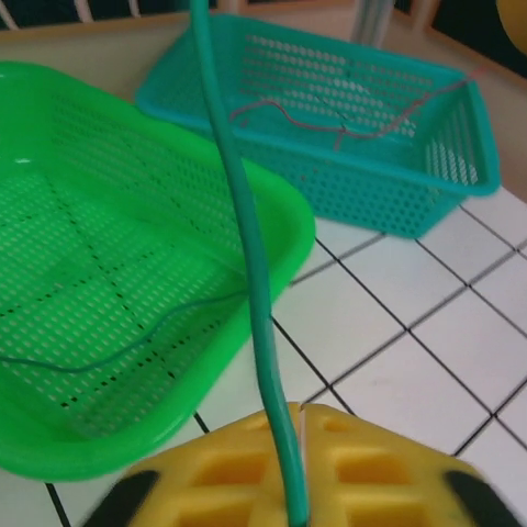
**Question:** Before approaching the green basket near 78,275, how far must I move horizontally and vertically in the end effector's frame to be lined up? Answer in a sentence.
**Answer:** It's 0.194 meters to the left and 0.104 meters down.

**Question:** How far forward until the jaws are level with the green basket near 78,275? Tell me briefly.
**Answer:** Still 0.268 meters.

